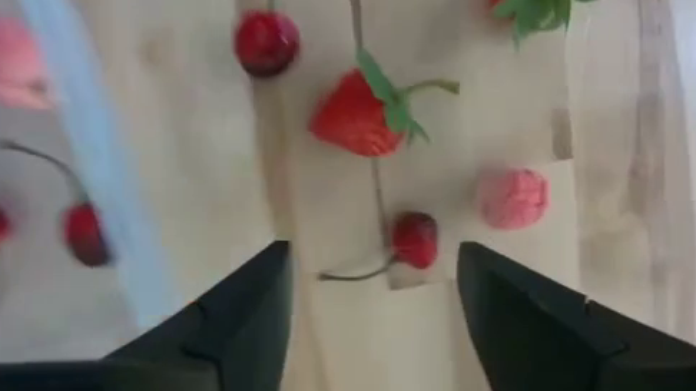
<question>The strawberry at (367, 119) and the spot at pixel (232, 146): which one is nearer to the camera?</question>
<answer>The strawberry at (367, 119).</answer>
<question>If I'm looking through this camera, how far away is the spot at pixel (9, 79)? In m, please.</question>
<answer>0.152 m.</answer>
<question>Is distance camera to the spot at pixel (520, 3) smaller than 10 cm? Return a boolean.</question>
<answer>False</answer>
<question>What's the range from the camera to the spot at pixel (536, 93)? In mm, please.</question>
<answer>193 mm.</answer>
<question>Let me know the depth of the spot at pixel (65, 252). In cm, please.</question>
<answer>17.9 cm.</answer>
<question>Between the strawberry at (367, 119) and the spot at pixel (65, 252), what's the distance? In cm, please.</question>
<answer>12.8 cm.</answer>
